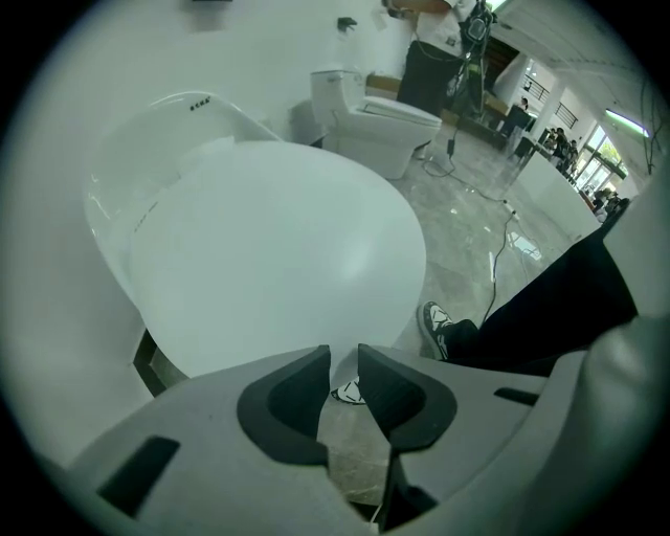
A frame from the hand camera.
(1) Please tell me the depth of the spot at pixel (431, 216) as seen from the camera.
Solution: The z-distance from the camera to the spot at pixel (431, 216) is 80.9 cm.
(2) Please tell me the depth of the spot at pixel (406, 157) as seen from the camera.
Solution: The z-distance from the camera to the spot at pixel (406, 157) is 83.2 cm.
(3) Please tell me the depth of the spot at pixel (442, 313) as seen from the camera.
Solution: The z-distance from the camera to the spot at pixel (442, 313) is 49.3 cm.
